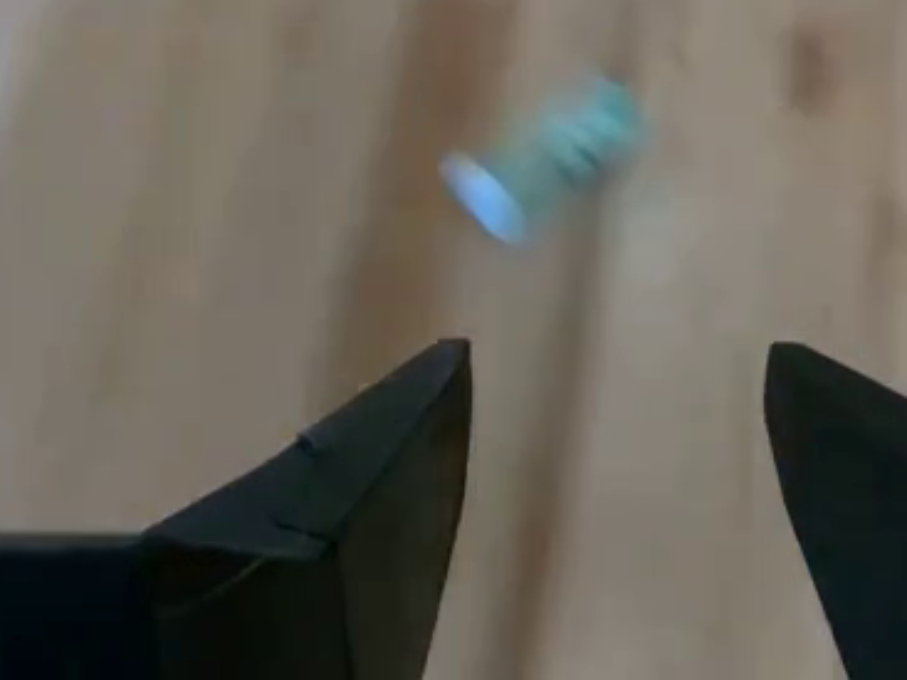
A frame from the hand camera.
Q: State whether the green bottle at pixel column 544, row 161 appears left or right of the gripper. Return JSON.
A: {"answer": "left"}
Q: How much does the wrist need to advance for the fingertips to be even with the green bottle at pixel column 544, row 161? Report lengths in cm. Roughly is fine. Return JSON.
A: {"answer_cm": 17}
